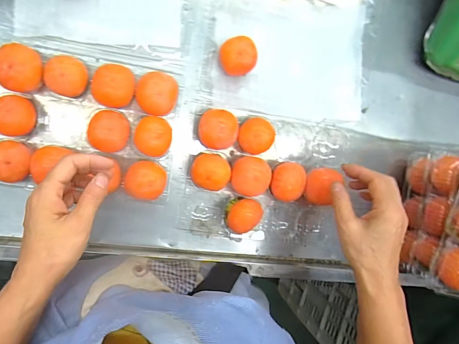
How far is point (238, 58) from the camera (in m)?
0.392
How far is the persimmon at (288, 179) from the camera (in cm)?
43.0
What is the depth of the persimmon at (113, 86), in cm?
39.1
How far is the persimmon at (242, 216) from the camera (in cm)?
42.5
